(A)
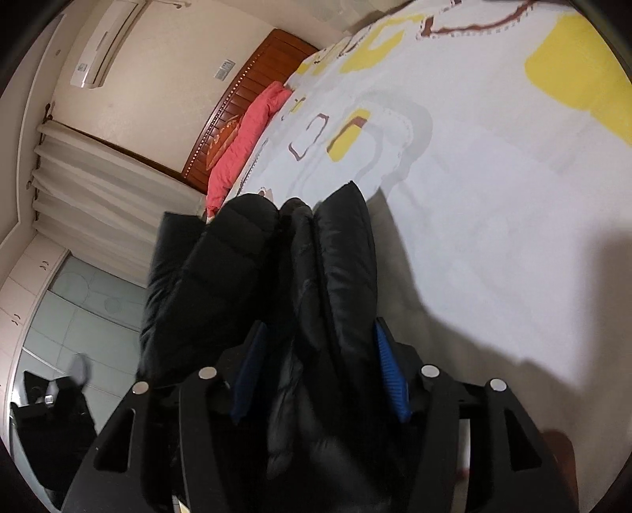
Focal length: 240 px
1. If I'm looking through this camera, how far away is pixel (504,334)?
about 101 mm
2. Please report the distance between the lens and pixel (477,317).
about 118 mm
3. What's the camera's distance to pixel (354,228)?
about 161 mm
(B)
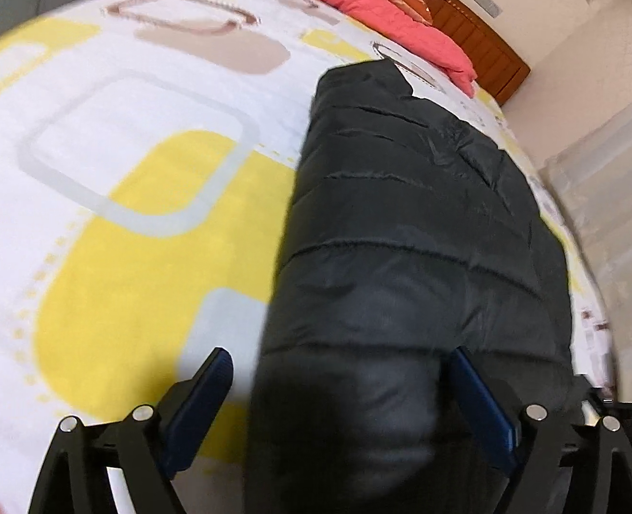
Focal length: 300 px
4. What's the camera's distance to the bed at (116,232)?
about 143 mm
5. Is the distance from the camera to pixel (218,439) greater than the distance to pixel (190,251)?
no
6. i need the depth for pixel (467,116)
about 724 mm
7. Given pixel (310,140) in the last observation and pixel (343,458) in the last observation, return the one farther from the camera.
pixel (310,140) in the last observation
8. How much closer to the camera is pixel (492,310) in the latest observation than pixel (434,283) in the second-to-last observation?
28 mm
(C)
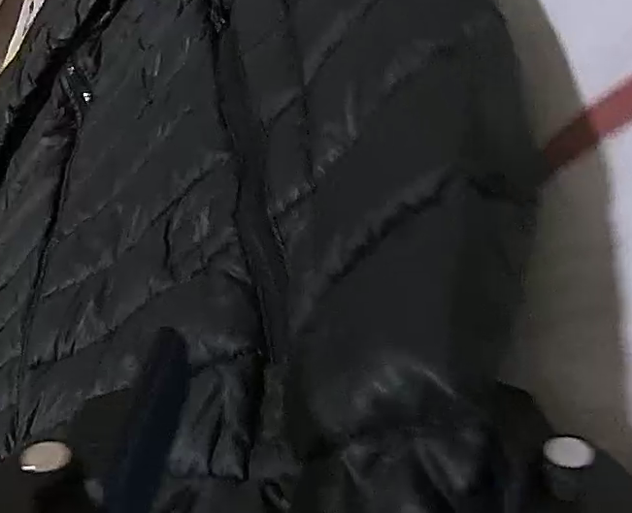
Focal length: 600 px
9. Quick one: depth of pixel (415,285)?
about 103 mm
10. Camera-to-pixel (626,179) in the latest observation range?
about 113 mm
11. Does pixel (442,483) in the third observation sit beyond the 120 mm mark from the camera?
no
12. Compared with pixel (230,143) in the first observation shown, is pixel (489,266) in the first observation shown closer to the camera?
yes
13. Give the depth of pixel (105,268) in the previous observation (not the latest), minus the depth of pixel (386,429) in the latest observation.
35 mm
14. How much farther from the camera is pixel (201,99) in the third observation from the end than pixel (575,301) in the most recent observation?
1208 mm
